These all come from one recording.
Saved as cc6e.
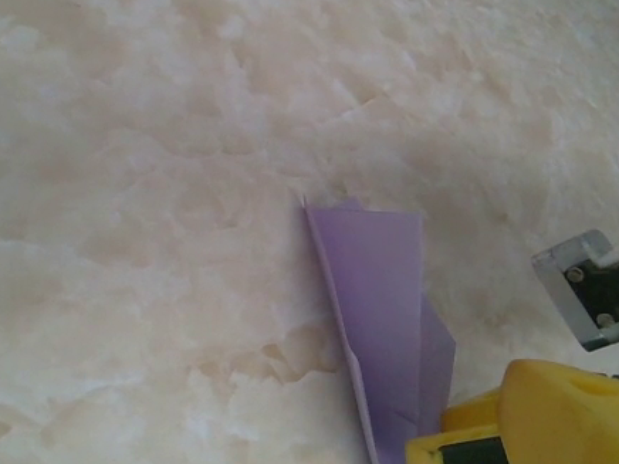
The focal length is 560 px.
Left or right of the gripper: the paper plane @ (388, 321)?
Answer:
Right
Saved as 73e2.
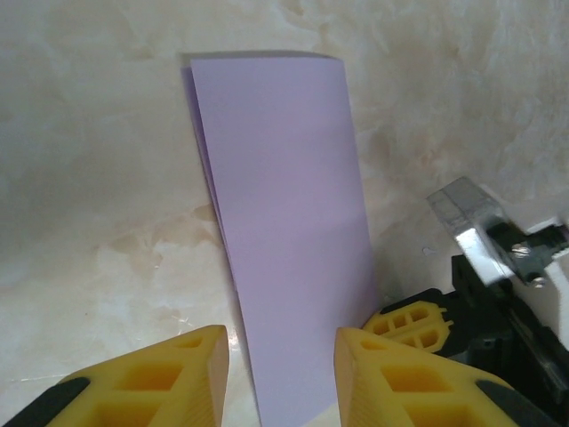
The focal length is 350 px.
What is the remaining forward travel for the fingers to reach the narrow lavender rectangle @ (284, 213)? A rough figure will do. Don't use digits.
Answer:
Ten centimetres
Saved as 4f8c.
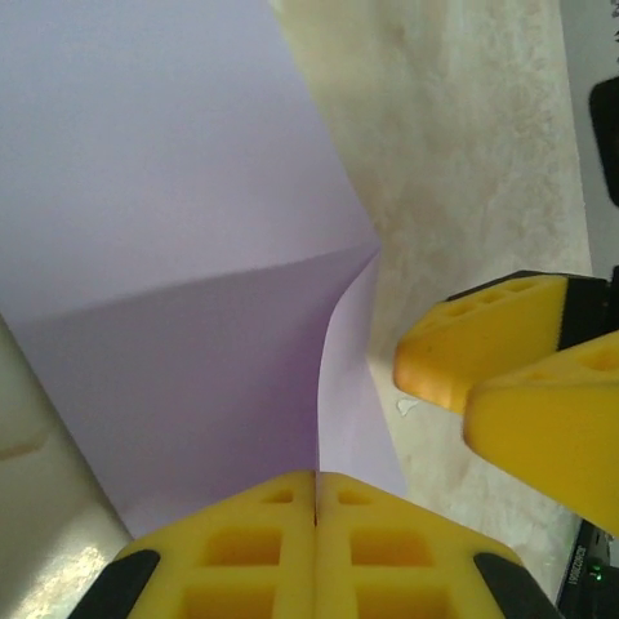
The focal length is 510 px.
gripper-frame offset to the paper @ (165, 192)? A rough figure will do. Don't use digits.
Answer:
Left: three centimetres, up: five centimetres, forward: five centimetres
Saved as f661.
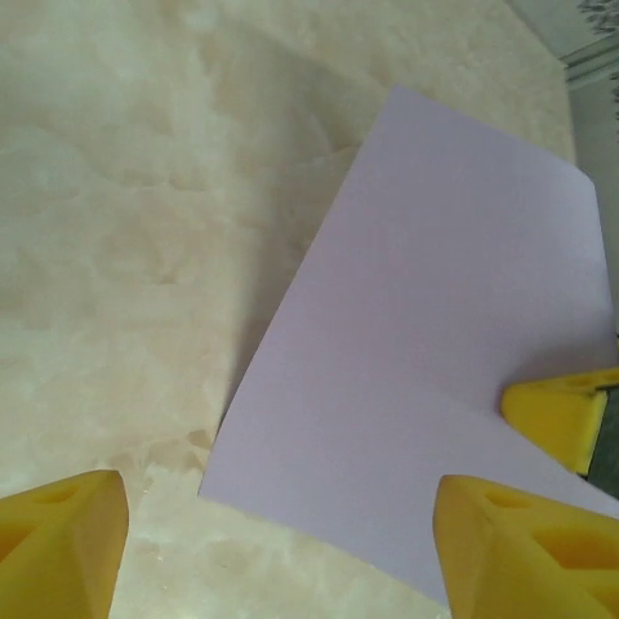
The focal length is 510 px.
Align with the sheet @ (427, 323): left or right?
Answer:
Right
